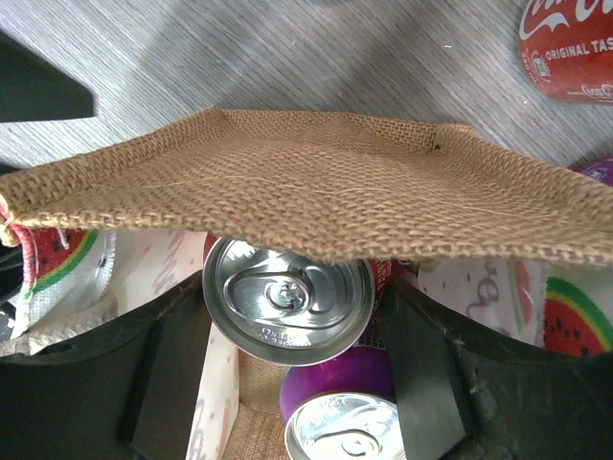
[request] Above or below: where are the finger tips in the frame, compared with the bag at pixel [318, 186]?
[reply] Below.
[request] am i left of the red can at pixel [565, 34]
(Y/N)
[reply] Y.
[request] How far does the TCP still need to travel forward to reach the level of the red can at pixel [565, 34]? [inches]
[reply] 2.1in.
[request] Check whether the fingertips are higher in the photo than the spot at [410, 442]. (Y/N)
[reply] Y.
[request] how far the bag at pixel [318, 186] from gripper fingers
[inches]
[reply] 2.4in.
